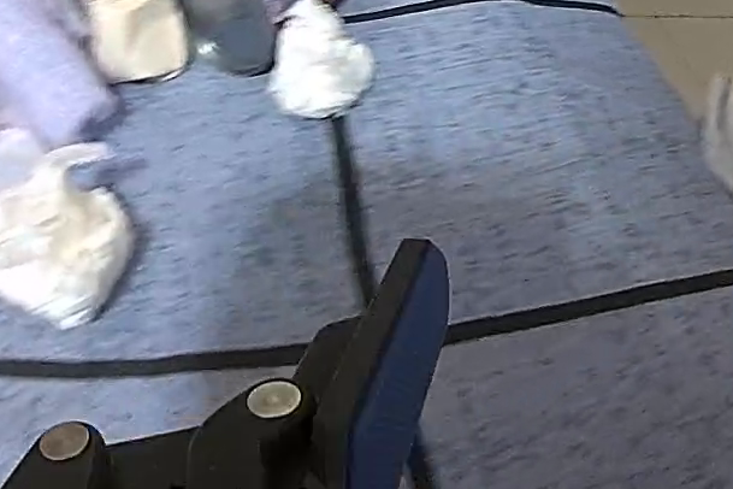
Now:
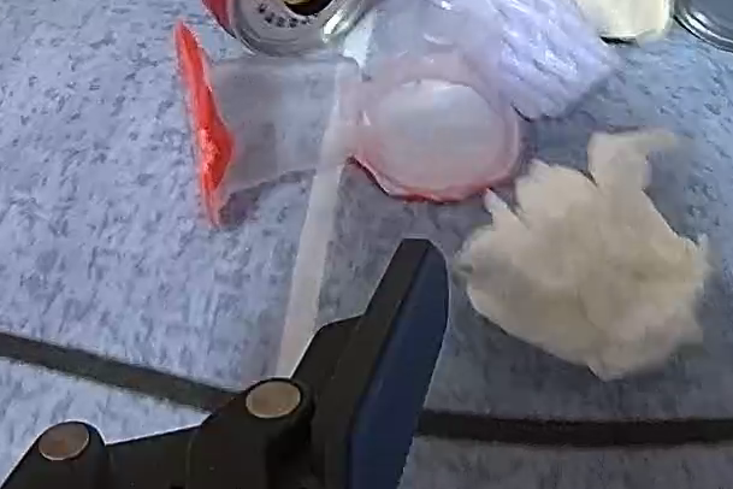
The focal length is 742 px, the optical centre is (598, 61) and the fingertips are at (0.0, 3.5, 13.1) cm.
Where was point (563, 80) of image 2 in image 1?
[61, 119]
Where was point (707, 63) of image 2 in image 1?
[215, 88]
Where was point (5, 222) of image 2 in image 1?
out of view
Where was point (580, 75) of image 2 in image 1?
[71, 114]
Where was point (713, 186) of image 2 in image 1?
[186, 187]
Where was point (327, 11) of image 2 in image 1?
out of view
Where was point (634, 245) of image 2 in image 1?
[59, 238]
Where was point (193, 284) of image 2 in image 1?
out of view
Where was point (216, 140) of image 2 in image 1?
out of view
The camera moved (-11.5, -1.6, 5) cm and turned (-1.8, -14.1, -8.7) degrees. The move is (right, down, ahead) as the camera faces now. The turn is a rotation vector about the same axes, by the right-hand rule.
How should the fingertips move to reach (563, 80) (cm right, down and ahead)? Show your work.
In image 1: (61, 119)
Lens distortion: too large to triangulate
Depth ~ 18.8 cm
Right of the camera = (x - centre x) * depth / focal length = (563 - 598) * 18.8 / 742 = -0.9 cm
Down from the camera = (y - centre y) * depth / focal length = (80 - 61) * 18.8 / 742 = 0.5 cm
Offset = (right, down, depth) - fingertips = (-0.9, 0.5, 18.8) - (0.0, 3.5, 13.1) = (-0.9, -3.0, 5.7) cm
If I closed now, would that point be between the fingertips? no
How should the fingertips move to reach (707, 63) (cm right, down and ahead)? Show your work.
In image 1: (215, 88)
Lens distortion: too large to triangulate
Depth ~ 23.8 cm
Right of the camera = (x - centre x) * depth / focal length = (707 - 598) * 23.8 / 742 = 3.5 cm
Down from the camera = (y - centre y) * depth / focal length = (63 - 61) * 23.8 / 742 = 0.1 cm
Offset = (right, down, depth) - fingertips = (3.5, 0.1, 23.8) - (0.0, 3.5, 13.1) = (3.5, -3.4, 10.7) cm
If I closed now, would that point be between the fingertips? no
